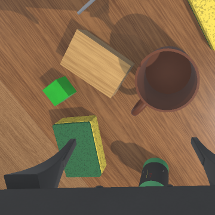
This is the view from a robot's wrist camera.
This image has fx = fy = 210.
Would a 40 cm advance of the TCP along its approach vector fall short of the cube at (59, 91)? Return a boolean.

False

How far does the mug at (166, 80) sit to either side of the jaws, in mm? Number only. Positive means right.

+54

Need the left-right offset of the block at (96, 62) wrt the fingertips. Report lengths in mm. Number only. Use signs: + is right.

-56

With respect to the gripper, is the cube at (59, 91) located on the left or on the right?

left

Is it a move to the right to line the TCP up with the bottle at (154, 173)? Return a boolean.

True

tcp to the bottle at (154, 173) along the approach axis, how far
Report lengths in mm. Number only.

137

